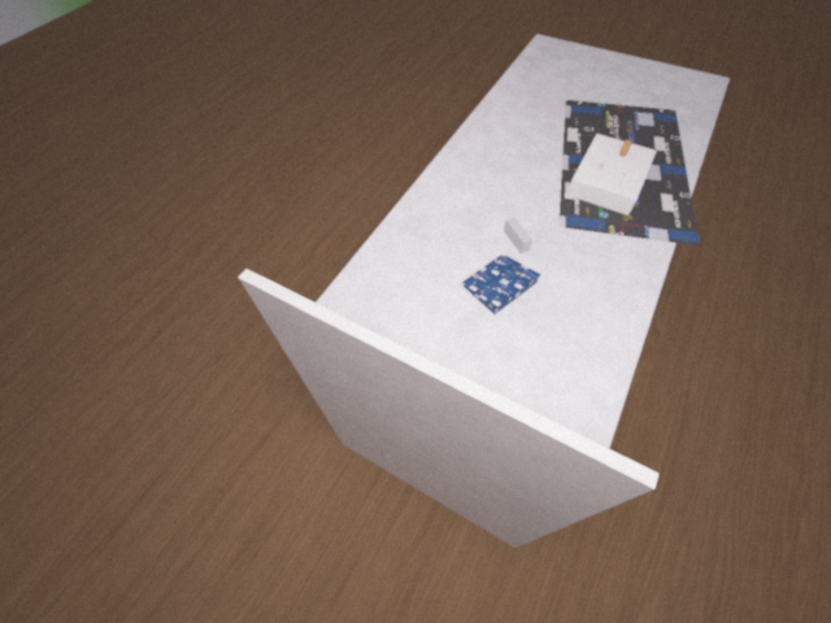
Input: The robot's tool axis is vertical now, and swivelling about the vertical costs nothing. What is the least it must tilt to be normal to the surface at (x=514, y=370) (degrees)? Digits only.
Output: 0
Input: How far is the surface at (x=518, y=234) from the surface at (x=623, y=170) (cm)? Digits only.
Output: 34.7
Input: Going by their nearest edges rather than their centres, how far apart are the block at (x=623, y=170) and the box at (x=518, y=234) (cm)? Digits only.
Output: 19.2
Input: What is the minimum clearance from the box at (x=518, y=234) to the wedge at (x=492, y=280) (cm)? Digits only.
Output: 2.9
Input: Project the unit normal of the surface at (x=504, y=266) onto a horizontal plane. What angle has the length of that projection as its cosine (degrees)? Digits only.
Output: 75
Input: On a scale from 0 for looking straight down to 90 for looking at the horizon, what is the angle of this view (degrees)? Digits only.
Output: 33
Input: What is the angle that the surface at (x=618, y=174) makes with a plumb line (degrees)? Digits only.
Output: 90
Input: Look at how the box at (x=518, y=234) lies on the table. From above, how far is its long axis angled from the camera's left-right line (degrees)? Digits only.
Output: 67
